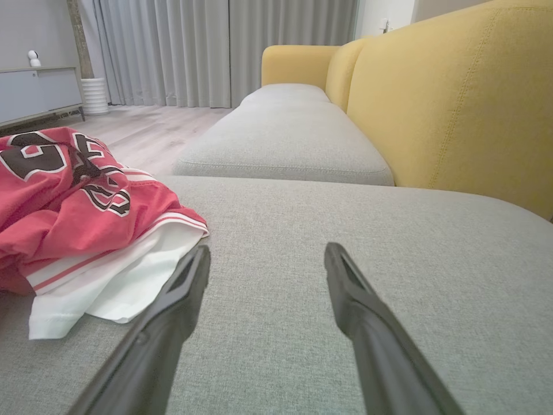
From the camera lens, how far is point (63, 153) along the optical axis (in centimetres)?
22.9

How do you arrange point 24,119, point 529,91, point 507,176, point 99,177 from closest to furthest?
1. point 99,177
2. point 529,91
3. point 507,176
4. point 24,119

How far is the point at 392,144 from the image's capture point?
30.87 inches

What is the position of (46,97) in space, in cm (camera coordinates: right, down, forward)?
(-198.3, -95.1, 237.5)

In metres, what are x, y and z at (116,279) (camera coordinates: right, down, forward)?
(-0.138, 0.062, 0.232)

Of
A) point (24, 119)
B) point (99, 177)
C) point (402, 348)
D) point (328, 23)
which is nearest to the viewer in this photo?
point (402, 348)

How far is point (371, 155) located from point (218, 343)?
0.66 m

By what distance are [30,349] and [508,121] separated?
2.417ft

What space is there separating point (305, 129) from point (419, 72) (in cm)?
31.6

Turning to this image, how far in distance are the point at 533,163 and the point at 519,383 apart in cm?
54.5

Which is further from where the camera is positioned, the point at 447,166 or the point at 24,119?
the point at 24,119

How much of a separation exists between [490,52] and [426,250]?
0.43 meters

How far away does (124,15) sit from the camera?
11.326 feet

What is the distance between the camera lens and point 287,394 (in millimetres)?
166

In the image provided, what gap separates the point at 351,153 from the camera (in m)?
0.73

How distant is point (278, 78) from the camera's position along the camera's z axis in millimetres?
2813

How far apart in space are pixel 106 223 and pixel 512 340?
0.32 metres

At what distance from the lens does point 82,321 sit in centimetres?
19.9

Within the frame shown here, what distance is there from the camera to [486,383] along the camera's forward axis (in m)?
0.18

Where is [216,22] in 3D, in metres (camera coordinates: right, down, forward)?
(-0.707, -2.172, 3.451)

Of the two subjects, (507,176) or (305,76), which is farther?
(305,76)

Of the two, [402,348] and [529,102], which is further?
[529,102]

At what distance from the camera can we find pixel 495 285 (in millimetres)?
260
